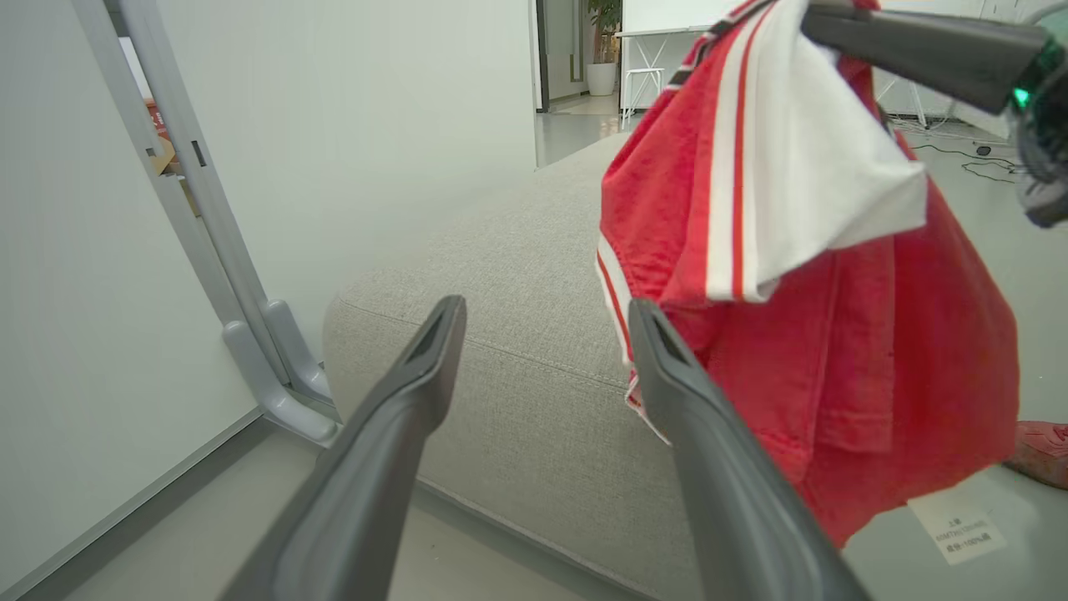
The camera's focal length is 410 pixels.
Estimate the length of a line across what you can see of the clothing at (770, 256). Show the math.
Actual size ~ 22.1 cm
Edge pixels: (671, 83), (910, 497)
Size in the image = sqrt((910 - 671)**2 + (497 - 83)**2) = 478 px
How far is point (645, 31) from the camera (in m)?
3.177
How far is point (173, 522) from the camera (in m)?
0.573
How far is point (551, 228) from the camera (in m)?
0.524
